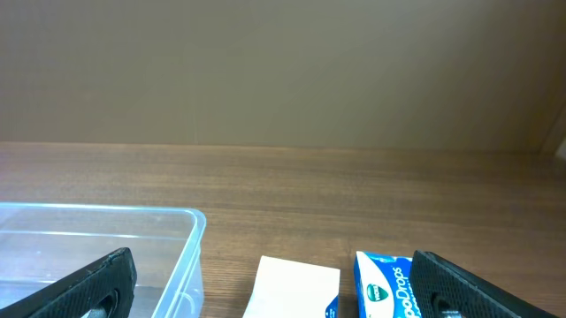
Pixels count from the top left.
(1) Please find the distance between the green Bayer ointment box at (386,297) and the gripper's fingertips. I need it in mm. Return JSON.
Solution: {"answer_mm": 208}
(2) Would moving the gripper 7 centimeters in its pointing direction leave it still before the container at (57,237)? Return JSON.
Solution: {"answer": true}
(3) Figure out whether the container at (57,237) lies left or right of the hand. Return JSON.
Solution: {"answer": "left"}
